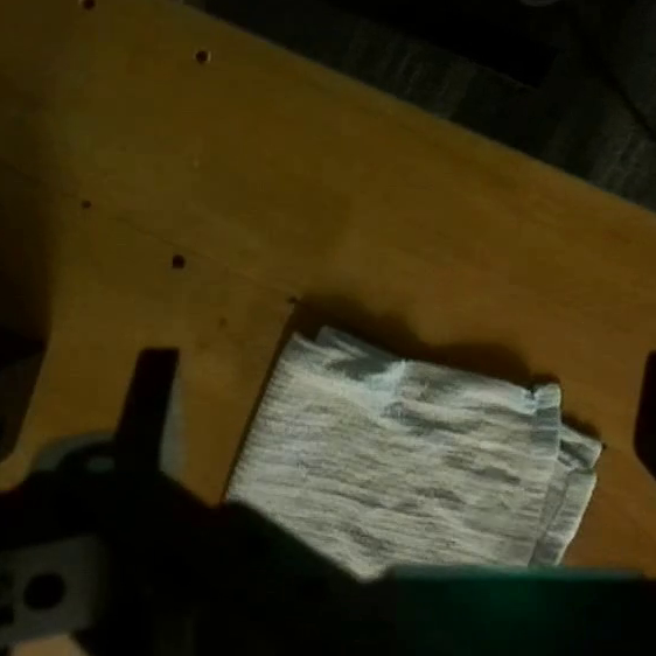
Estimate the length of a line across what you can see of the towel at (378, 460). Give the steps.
Physical size ≈ 21.0 cm
Edge pixels: (249, 429), (582, 511)
Size in pixels = sqrt((582 - 249)^2 + (511 - 429)^2) = 343 px
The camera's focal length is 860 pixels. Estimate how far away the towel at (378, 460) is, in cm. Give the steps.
Distance from the camera = focal length * physical size / size in pixels = 860 * 21.0 / 343 = 52.7 cm
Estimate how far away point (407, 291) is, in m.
0.532
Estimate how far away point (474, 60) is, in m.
1.328
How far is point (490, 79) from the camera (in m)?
1.380
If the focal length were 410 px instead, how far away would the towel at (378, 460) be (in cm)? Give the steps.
Distance from the camera = focal length * physical size / size in pixels = 410 * 21.0 / 343 = 25.1 cm
